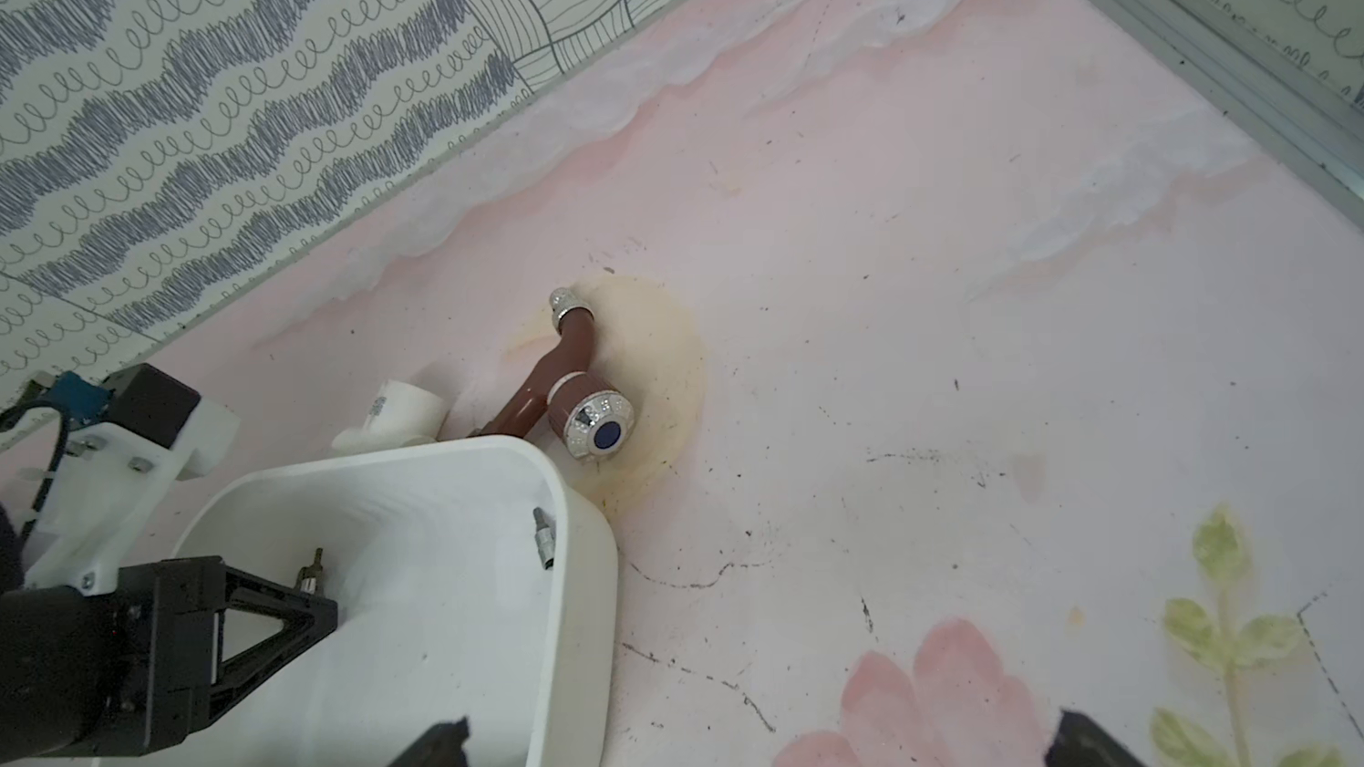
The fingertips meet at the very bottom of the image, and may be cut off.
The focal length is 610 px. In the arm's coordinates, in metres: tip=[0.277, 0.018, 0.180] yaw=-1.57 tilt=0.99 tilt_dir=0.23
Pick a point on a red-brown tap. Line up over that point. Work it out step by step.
Red-brown tap: pixel (578, 378)
Where the gripper would land: (898, 750)
Error right in the picture ≈ -0.139 m
Error up in the picture ≈ 0.157 m
Picture right, in the arm's axes = (cos(yaw), sin(yaw)) = (cos(-1.57), sin(-1.57)) = (0.001, -1.000)
Picture up, in the arm's axes = (-sin(yaw), cos(yaw)) = (1.000, 0.001)
Move = error right × picture right + error up × picture up = -0.139 × (0.001, -1.000) + 0.157 × (1.000, 0.001) = (0.157, 0.139) m
New position = tip + move = (0.277, 0.018) + (0.157, 0.139) = (0.434, 0.157) m
Distance to move = √(0.157² + 0.139²) = 0.210 m
Lined up before the move (within 0.02 m)? 0.210 ≥ 0.02, so no
